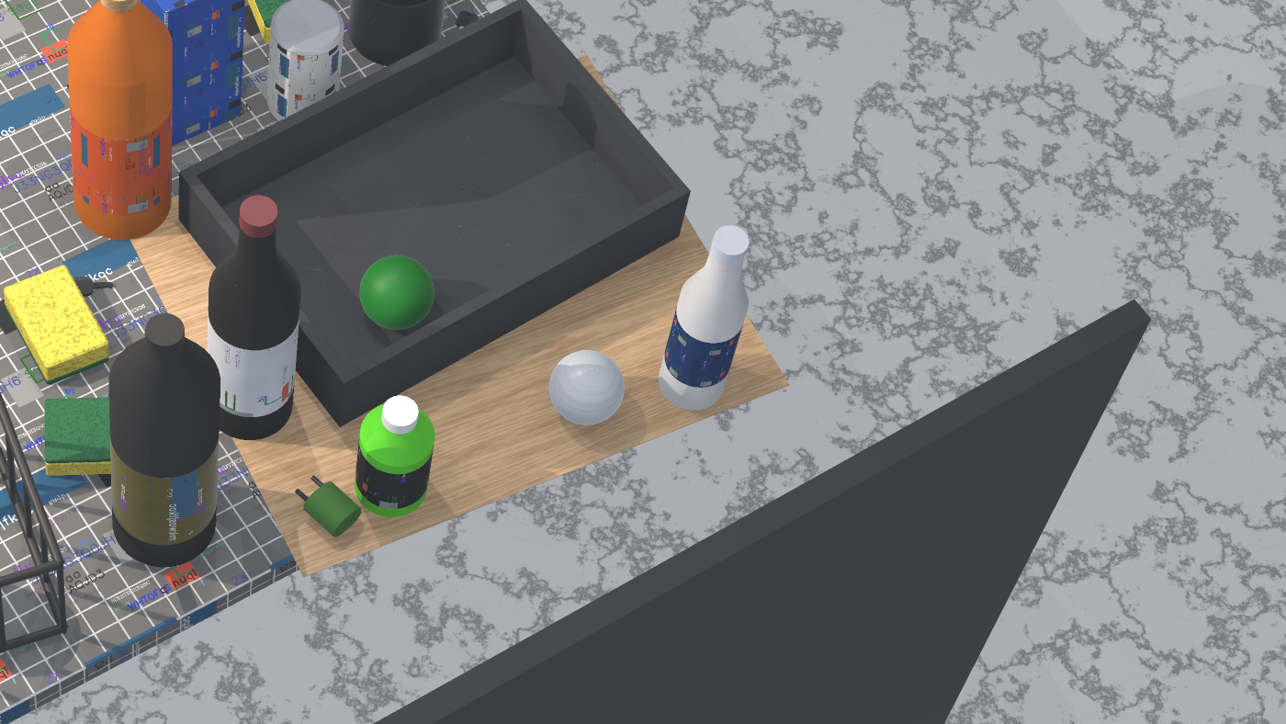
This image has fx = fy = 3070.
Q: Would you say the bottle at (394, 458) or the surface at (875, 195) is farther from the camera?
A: surface at (875, 195)
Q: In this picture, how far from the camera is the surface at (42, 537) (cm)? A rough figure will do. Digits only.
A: 251
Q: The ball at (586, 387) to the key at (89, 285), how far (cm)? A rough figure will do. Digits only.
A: 46
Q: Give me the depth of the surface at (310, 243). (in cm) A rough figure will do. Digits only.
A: 280
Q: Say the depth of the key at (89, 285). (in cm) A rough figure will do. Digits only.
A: 274
